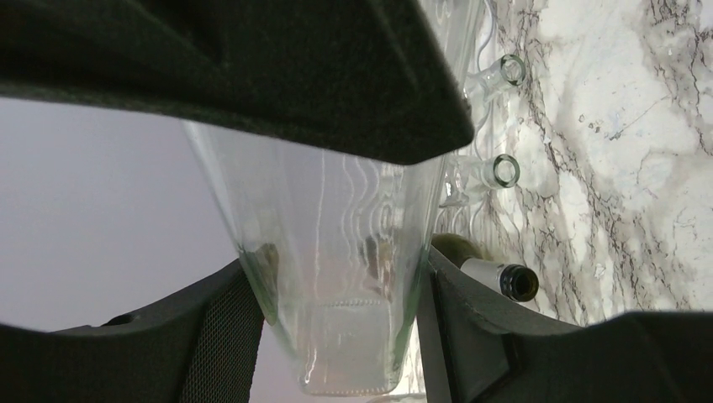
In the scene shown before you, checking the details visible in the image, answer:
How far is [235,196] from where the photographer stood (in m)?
0.08

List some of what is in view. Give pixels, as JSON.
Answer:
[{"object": "clear bottle", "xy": [336, 253]}]

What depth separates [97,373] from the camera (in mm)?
49

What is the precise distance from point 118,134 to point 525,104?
637mm

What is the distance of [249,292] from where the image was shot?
10.8 cm

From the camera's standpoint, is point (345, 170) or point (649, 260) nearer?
point (345, 170)

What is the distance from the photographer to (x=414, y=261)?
9.7cm

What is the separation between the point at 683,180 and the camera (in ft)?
0.71

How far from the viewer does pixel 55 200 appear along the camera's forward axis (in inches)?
22.49

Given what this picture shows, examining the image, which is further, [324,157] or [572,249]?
[572,249]

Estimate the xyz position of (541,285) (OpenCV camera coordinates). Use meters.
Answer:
(0.160, 0.069, 0.318)

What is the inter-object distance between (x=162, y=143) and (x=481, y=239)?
0.56 metres

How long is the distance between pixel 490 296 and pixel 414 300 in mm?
27

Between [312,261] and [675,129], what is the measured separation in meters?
0.26

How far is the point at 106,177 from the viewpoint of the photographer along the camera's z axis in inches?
23.67

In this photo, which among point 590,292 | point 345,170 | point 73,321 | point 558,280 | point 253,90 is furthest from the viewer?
point 73,321

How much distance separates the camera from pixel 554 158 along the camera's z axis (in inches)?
12.37

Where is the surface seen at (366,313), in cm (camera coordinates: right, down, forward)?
(0.2, 3.1, 10.6)
